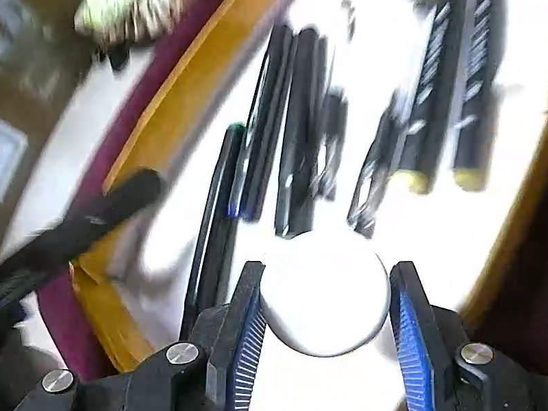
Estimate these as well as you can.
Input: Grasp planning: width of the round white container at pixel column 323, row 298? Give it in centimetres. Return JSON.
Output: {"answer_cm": 3.1}
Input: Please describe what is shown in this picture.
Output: A gripper with black and blue fingers is positioned around a round white object above a white surface with a curved wooden rim, on which several dark, pen-like items and metal clips are laid out.
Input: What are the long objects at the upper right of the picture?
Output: Dark, marker-like sticks with yellow ends.
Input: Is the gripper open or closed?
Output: The gripper is partly open, with its fingers on either side of an object.
